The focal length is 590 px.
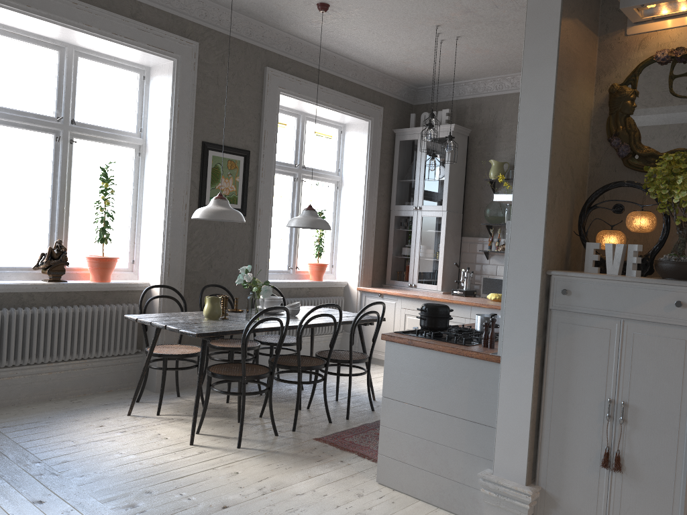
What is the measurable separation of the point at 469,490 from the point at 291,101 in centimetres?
436

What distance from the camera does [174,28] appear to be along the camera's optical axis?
492 cm

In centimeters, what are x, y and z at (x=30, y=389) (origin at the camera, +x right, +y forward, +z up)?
(-253, 444, -99)

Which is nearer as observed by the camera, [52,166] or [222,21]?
[52,166]

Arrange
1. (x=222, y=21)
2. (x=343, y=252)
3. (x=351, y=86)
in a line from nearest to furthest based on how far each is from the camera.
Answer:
1. (x=222, y=21)
2. (x=351, y=86)
3. (x=343, y=252)

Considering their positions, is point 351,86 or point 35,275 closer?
point 35,275

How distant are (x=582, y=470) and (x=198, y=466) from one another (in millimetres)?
2122

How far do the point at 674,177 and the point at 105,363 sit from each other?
4322mm

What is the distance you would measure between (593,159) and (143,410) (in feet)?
11.7

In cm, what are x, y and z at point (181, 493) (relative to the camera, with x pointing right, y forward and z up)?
(-97, 308, -122)

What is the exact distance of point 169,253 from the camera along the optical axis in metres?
4.99

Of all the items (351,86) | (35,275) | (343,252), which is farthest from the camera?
(343,252)

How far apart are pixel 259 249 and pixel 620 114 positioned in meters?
3.66

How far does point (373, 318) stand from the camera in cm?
508

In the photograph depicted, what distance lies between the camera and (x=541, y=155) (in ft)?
8.99

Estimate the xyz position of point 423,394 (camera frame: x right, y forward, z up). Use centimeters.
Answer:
(29, 319, -74)

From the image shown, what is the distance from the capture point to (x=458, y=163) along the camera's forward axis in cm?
677

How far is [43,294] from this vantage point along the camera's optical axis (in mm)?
4485

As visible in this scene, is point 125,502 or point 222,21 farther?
point 222,21

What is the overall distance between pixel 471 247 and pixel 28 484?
4957mm

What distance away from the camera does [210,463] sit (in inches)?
138

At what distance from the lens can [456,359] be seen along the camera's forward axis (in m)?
3.07

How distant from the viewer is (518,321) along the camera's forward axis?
2.79 meters
